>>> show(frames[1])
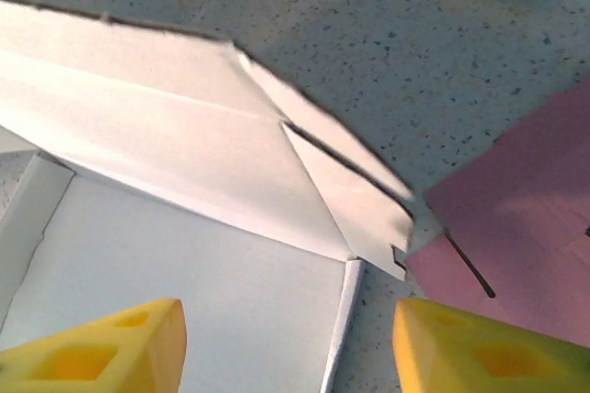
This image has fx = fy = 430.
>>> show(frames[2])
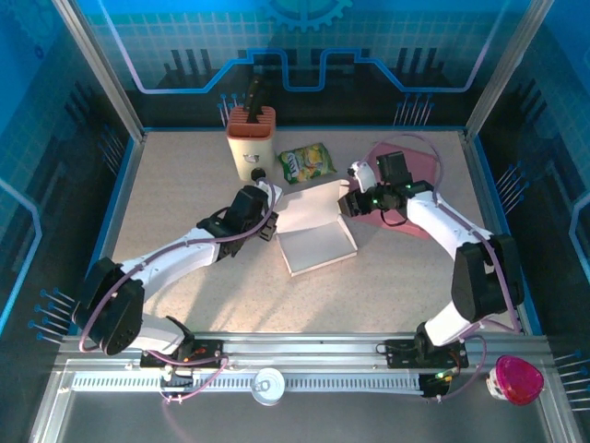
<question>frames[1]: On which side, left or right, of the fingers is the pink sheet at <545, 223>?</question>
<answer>right</answer>
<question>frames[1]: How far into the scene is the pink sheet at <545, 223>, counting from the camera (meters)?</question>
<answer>0.182</answer>
